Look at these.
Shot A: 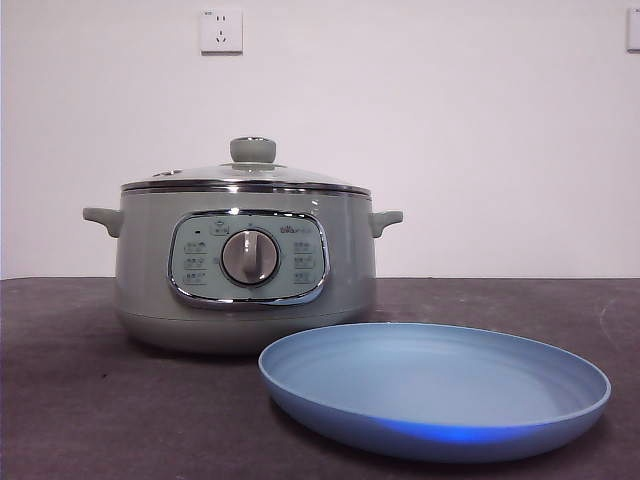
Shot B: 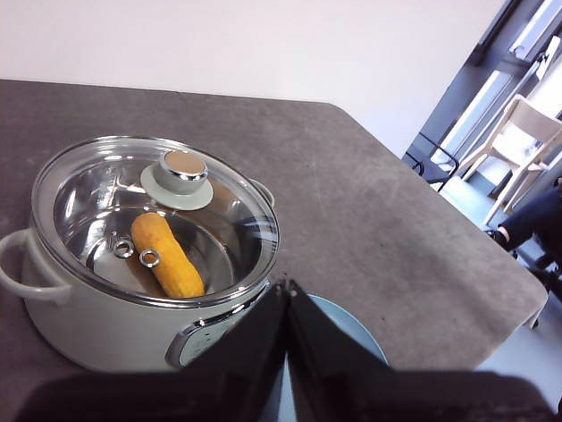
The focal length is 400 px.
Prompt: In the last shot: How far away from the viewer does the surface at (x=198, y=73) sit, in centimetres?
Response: 91.1

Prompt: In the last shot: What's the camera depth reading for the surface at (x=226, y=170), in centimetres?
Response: 50.4

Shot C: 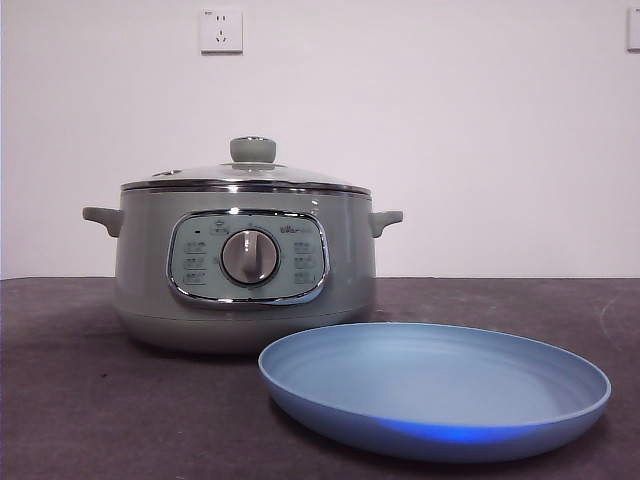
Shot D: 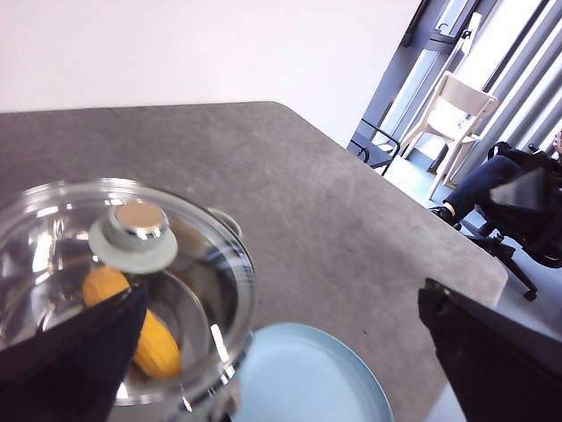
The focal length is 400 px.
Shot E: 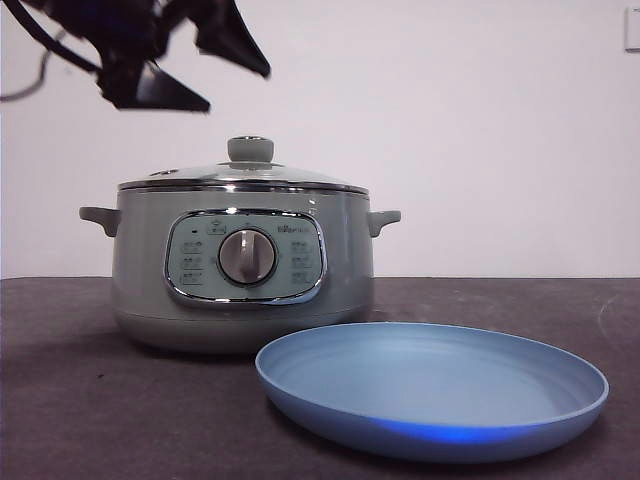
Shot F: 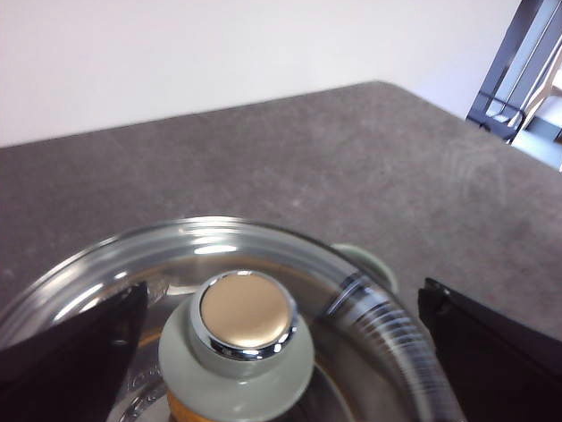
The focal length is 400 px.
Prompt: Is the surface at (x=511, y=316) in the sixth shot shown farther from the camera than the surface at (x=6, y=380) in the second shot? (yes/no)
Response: yes

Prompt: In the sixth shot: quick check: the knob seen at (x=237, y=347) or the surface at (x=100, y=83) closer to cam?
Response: knob seen at (x=237, y=347)

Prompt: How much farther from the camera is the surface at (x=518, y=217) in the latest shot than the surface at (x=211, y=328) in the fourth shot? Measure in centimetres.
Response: 20.6

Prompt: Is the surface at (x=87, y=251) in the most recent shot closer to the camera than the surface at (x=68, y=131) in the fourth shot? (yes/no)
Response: yes

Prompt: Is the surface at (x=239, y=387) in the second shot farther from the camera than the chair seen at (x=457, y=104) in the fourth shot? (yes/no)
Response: no

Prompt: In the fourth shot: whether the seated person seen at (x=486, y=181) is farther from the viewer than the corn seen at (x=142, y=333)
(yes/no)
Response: yes

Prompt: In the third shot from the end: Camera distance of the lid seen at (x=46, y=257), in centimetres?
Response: 39.7

